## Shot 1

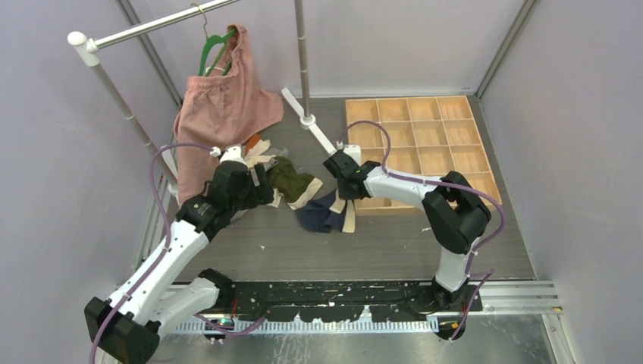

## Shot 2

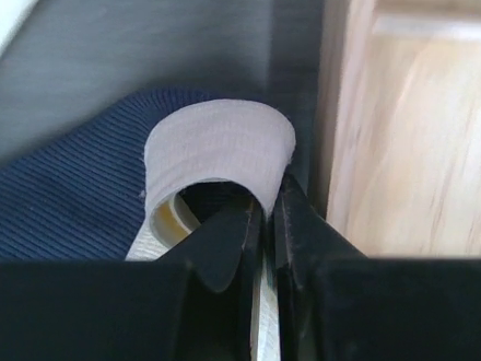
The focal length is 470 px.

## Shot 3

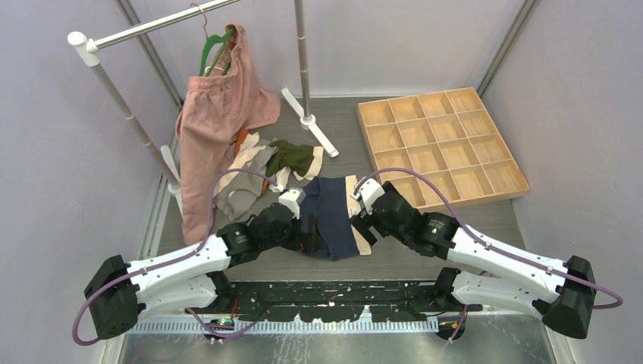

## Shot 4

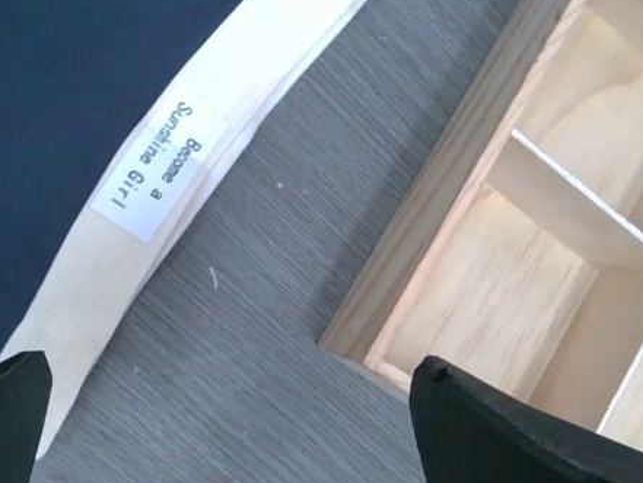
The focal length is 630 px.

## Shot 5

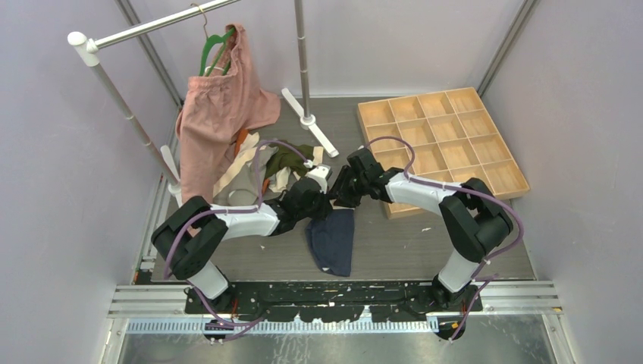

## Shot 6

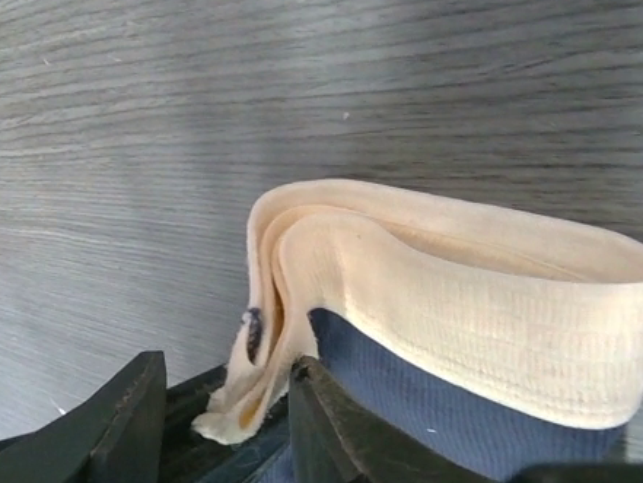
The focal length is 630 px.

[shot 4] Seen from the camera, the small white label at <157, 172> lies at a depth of 25.5 cm.
